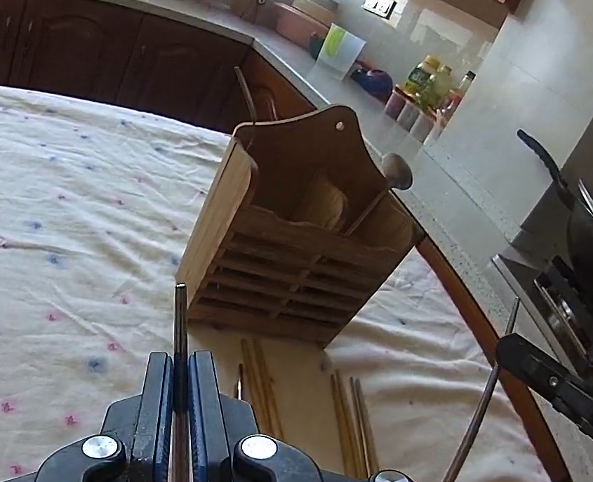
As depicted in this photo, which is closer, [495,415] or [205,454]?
[205,454]

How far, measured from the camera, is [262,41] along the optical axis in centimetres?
129.4

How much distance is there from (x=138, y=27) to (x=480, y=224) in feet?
3.506

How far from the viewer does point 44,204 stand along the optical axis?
0.336 meters

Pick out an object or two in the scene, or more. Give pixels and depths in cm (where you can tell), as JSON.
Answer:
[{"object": "wooden utensil holder", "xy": [294, 250], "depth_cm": 30.1}, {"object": "kitchen counter", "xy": [175, 7], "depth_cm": 120.8}, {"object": "thin dark chopstick", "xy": [180, 326]}]

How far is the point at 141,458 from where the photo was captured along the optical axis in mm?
68

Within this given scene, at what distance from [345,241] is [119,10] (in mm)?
1151

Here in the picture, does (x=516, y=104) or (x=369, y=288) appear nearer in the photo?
(x=369, y=288)

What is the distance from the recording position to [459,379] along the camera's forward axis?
0.471 metres

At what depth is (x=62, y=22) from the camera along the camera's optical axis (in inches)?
39.90

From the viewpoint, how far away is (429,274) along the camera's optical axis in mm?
646

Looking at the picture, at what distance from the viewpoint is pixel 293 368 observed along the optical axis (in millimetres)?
350

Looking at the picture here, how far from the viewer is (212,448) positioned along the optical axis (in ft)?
0.238

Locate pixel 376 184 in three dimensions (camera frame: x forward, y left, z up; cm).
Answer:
(36.4, -6.9, 4.7)

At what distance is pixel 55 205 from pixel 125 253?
3.20 inches

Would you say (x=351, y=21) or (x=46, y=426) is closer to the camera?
(x=46, y=426)

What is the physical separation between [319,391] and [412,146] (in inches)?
34.03

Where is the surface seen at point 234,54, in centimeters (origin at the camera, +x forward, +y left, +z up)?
(131.5, 17.3, 60.7)
